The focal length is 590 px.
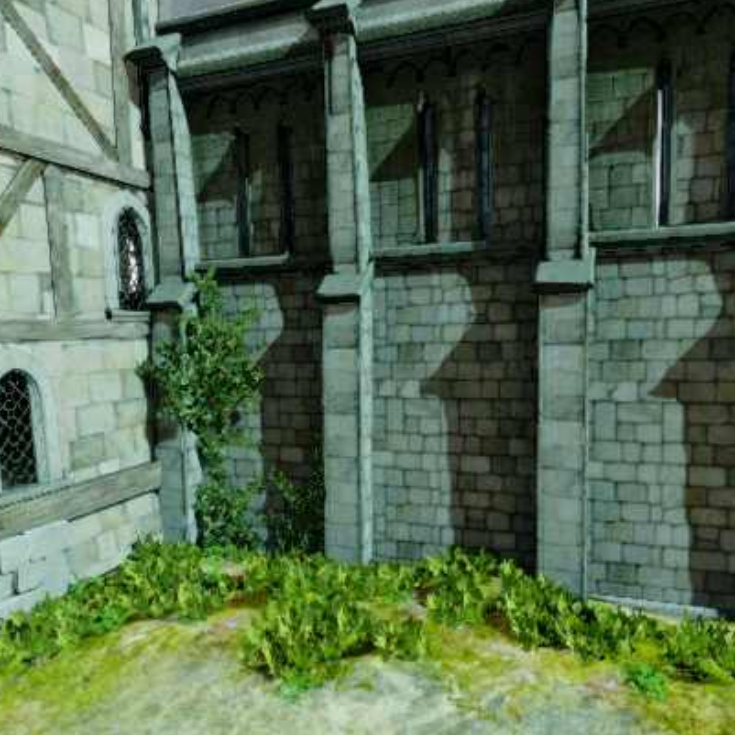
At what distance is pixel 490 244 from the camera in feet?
31.4

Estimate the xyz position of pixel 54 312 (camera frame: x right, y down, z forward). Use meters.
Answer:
(-5.07, -0.87, 10.08)

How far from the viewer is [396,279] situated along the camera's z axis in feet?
34.1

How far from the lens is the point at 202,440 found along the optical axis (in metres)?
12.0

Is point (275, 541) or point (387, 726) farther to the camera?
point (275, 541)

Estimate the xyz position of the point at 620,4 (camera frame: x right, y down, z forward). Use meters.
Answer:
(3.73, -5.30, 8.61)

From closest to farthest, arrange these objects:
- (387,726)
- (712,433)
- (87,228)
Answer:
(387,726)
(712,433)
(87,228)

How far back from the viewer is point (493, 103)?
31.4 ft

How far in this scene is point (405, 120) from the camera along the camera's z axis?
400 inches

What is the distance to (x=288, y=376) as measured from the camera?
11.2m

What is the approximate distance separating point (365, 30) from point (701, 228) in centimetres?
626

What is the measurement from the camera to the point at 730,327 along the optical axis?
27.1 feet

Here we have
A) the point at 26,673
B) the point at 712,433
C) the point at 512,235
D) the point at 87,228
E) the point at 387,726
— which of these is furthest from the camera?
the point at 87,228

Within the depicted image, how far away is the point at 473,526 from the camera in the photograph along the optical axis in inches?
383

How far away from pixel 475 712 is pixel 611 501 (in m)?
4.19

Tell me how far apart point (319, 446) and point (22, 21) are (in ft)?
26.5

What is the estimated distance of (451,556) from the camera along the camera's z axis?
9642 millimetres

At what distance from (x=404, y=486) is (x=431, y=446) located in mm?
894

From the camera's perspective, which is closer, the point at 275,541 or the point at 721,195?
the point at 721,195

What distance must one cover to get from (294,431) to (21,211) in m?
5.55

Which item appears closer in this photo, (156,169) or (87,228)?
(87,228)

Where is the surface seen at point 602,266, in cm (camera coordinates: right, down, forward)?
(369, -156, 900)

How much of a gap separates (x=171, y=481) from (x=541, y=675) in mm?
7874
